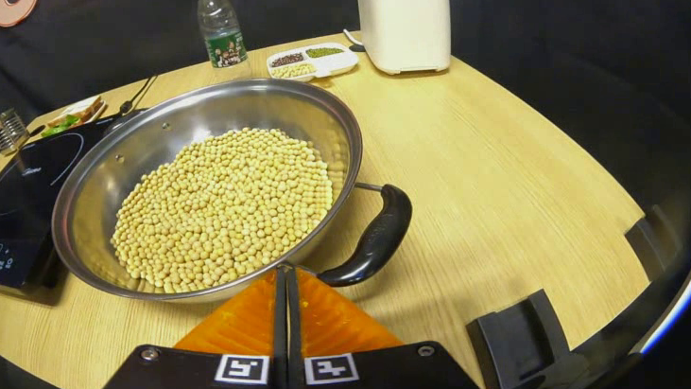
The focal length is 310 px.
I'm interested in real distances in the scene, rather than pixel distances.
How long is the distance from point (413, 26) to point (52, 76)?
871 millimetres

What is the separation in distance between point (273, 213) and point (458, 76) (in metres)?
0.341

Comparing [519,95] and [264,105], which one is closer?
[264,105]

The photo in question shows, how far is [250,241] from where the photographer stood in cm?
19.6

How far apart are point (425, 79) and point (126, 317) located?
1.456 ft

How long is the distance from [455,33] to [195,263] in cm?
81.8

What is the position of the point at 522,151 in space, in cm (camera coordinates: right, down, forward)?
(17.9, -3.7, 25.8)

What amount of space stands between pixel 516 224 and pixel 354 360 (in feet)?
0.598

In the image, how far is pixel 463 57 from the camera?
2.349ft

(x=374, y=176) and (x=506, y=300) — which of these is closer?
(x=506, y=300)

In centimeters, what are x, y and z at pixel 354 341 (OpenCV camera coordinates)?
(0.6, 5.8, 9.3)

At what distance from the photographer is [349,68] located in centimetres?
40.6

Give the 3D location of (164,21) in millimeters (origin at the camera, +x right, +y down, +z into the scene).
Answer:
(-393, -434, 472)

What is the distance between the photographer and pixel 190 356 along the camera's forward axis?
0.067 m

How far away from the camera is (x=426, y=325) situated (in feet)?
0.527

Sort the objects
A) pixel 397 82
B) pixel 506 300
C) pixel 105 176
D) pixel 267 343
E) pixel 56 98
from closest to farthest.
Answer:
pixel 267 343, pixel 506 300, pixel 105 176, pixel 397 82, pixel 56 98

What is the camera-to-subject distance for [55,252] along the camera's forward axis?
0.162 metres

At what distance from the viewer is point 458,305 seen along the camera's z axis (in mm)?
167

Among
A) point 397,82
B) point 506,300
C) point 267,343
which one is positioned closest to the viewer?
point 267,343

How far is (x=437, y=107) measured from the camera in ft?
1.068

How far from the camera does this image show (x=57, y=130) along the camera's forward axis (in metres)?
0.319

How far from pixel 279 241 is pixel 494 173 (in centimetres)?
19.1

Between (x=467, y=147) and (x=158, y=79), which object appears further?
(x=158, y=79)
